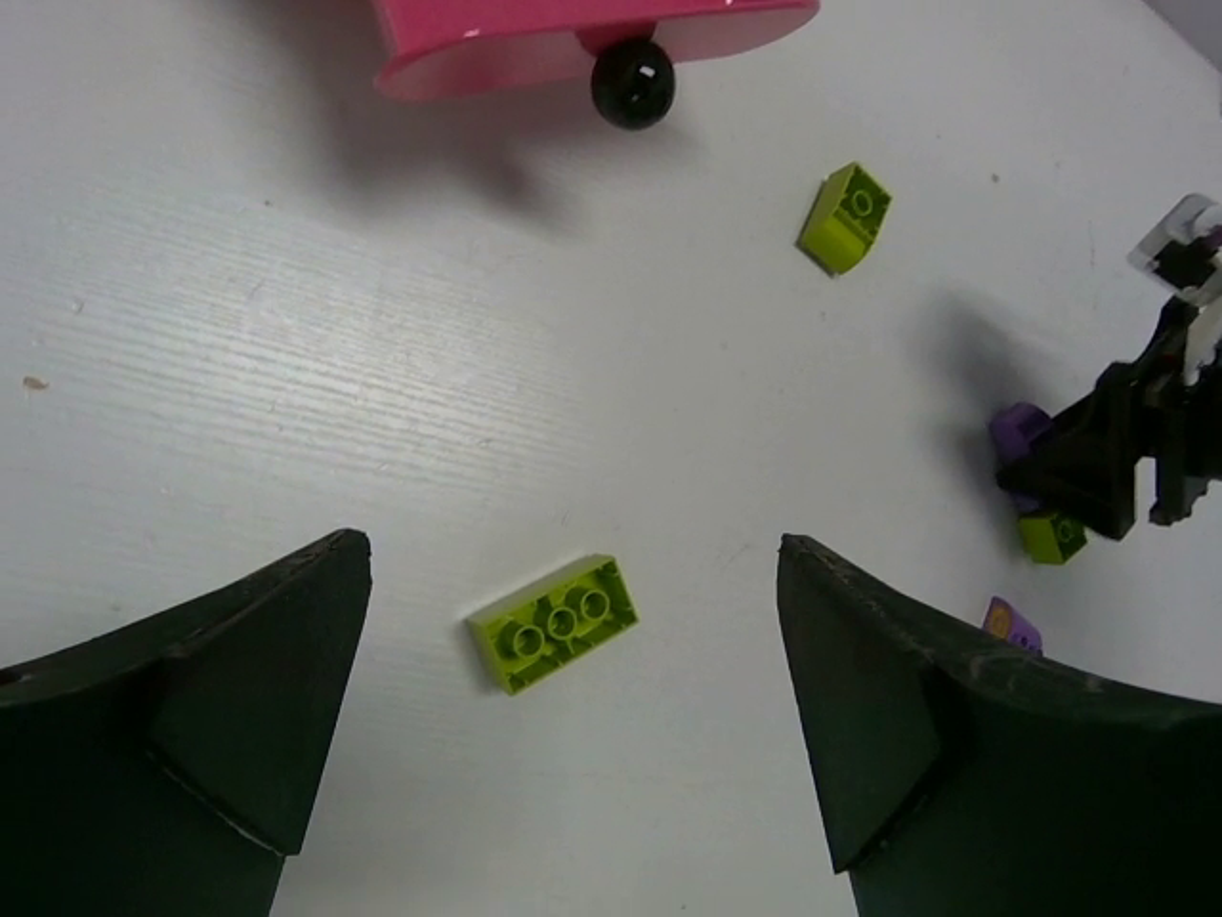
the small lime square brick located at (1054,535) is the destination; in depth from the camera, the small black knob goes farther
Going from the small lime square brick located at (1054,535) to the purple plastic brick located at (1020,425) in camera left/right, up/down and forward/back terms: 2 centimeters to the left, 7 centimeters up and 0 centimeters back.
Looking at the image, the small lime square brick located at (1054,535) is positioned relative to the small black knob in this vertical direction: down.
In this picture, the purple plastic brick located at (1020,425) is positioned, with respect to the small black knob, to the right.
